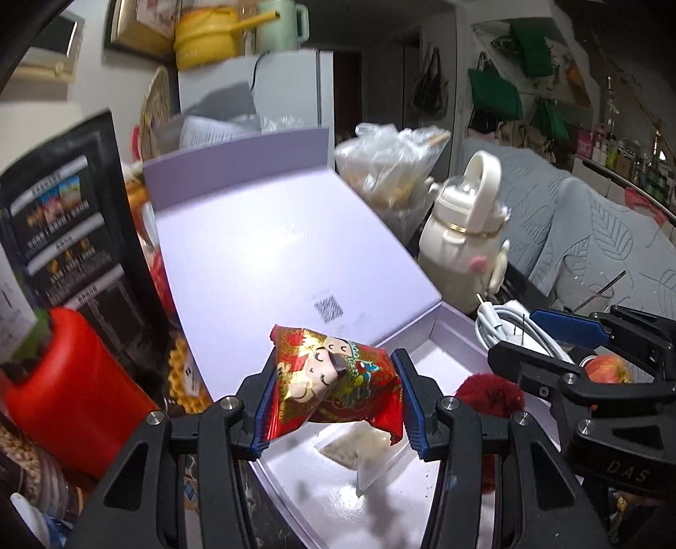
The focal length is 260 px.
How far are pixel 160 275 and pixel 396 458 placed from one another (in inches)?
11.43

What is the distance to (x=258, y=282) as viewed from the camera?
20.8cm

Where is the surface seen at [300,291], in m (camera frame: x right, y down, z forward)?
(-0.030, 0.005, 0.213)

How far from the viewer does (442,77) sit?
1417mm

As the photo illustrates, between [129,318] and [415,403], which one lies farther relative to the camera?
[129,318]

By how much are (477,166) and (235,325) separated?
278mm

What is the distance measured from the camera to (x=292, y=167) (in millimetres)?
288

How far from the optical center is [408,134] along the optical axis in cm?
32.7

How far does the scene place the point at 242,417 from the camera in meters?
0.072

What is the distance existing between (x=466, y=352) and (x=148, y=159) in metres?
0.548

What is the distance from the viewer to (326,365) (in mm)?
85

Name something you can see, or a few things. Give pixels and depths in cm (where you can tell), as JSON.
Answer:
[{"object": "apple", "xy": [609, 368]}, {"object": "red canister", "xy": [68, 389]}, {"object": "small clear bag", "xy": [363, 452]}, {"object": "scrunchie", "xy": [490, 391], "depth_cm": 17.4}, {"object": "black pouch", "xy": [72, 237]}, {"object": "open lilac box", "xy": [448, 334], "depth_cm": 25.1}]

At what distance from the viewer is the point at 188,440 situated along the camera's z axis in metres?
0.061

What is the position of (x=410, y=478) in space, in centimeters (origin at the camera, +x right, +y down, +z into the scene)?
(5.9, 15.4, 15.9)

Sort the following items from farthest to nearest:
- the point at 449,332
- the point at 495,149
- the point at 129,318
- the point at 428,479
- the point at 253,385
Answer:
the point at 495,149
the point at 449,332
the point at 129,318
the point at 428,479
the point at 253,385

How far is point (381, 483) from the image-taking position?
0.158m

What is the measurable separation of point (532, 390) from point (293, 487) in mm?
179

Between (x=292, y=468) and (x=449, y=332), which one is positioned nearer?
(x=292, y=468)
